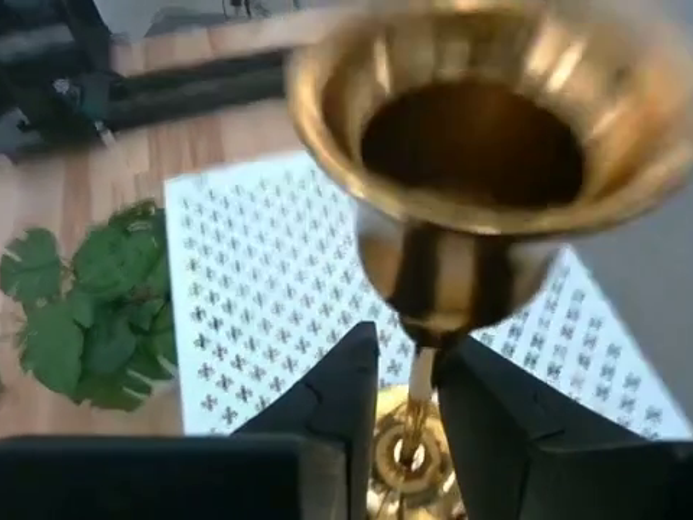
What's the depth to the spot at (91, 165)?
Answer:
Approx. 50.4 centimeters.
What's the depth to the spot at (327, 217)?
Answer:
Approx. 27.7 centimeters.
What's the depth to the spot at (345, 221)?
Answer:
Approx. 27.4 centimeters.
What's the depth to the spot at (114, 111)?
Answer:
Approx. 52.6 centimeters.
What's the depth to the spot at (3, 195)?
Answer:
Approx. 48.8 centimeters.
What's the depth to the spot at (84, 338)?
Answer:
Approx. 25.5 centimeters.
